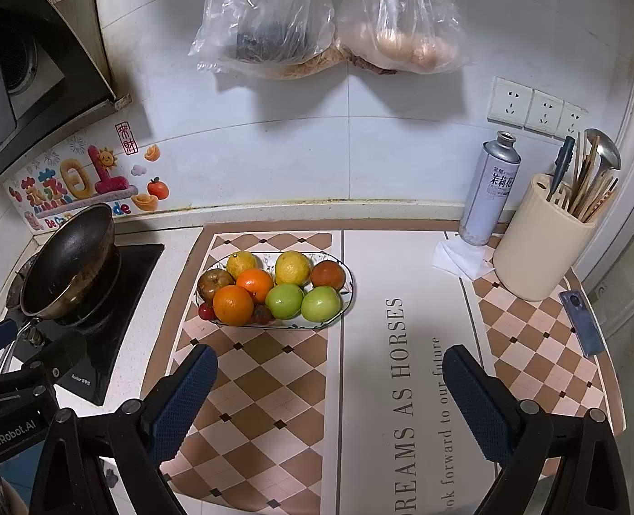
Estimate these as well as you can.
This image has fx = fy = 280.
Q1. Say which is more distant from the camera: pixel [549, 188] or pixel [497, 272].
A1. pixel [497, 272]

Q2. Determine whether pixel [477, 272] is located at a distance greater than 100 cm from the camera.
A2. no

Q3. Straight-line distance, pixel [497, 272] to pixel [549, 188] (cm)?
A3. 20.0 cm

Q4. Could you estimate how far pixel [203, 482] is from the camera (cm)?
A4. 27.7 cm

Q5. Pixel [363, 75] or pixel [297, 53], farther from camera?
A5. pixel [363, 75]

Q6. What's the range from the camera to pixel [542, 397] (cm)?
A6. 30.3 cm

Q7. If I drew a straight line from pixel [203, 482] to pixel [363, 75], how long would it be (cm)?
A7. 67.5 cm

